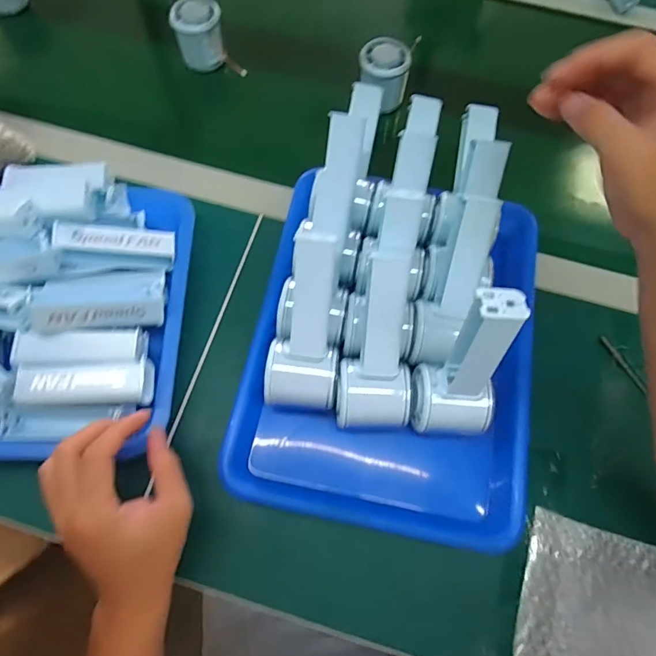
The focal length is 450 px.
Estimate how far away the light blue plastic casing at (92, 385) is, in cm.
37.6
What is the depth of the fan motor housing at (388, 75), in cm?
53.6
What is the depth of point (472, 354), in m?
0.31
